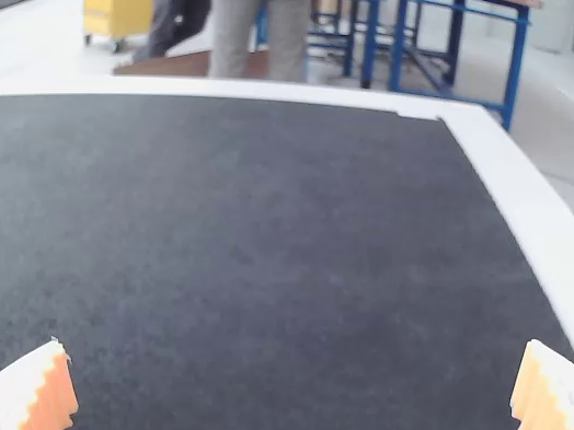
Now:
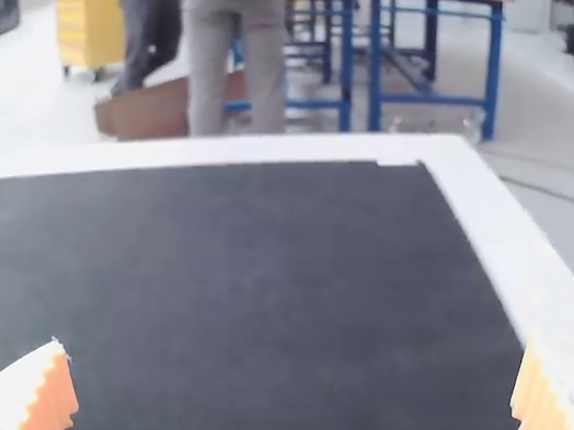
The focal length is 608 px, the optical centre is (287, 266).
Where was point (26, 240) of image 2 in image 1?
[34, 144]
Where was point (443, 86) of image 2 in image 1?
[461, 91]
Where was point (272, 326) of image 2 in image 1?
[279, 230]
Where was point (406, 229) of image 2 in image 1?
[423, 168]
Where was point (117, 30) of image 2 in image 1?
[143, 2]
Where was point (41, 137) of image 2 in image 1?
hidden
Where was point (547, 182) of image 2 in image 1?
hidden
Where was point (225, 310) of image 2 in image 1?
[231, 212]
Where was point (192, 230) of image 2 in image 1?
[204, 146]
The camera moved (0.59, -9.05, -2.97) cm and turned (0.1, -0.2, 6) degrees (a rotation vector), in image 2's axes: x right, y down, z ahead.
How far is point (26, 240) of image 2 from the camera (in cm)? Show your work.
Same point in image 1: (34, 144)
Lens distortion: too large to triangulate
Depth by eye ≈ 75.8 cm
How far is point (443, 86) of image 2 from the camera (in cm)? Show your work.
Same point in image 1: (461, 91)
Lens distortion: too large to triangulate
Depth by eye ≈ 409.3 cm
